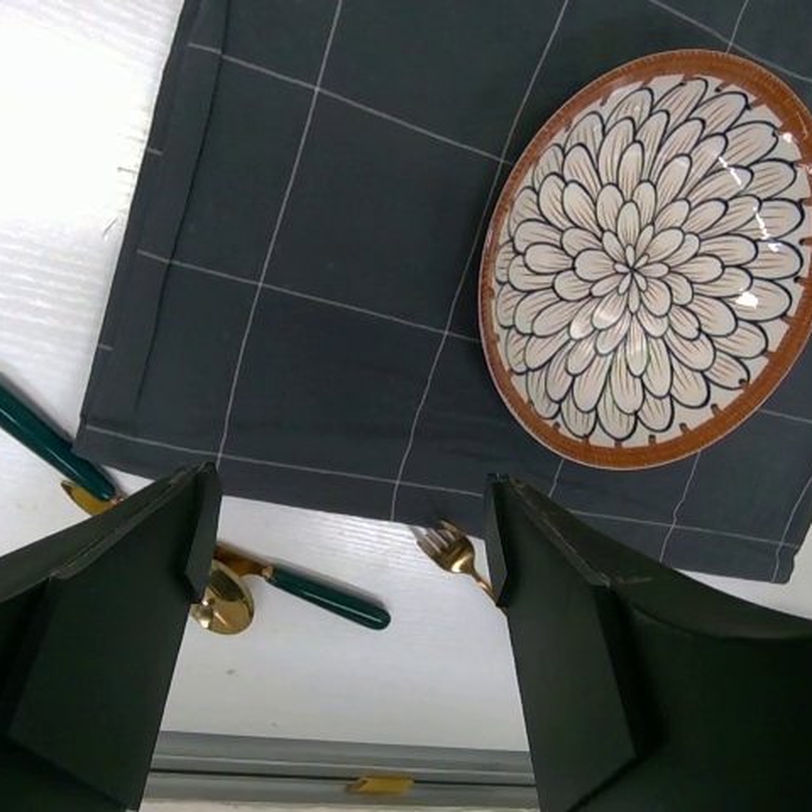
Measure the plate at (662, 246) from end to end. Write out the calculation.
Real span ≈ 20.4 cm
Endpoints: (561, 451), (755, 64)
Span in the image = √((755 − 561)² + (451 − 64)²) = 433 px
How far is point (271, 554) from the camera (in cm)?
36.6
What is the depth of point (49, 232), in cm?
28.6
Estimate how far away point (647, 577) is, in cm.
8.7
